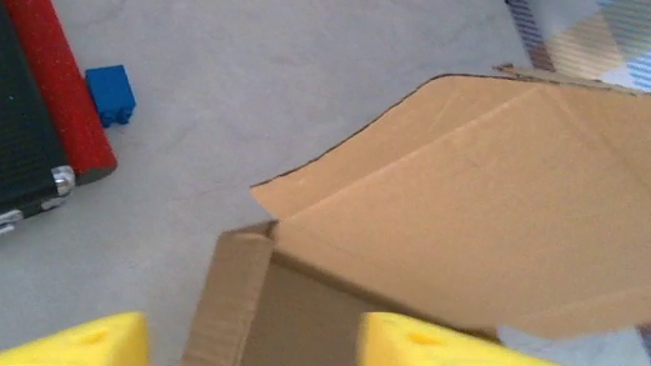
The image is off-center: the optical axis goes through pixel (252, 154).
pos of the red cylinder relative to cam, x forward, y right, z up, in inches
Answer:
(14.9, -6.2, 2.9)
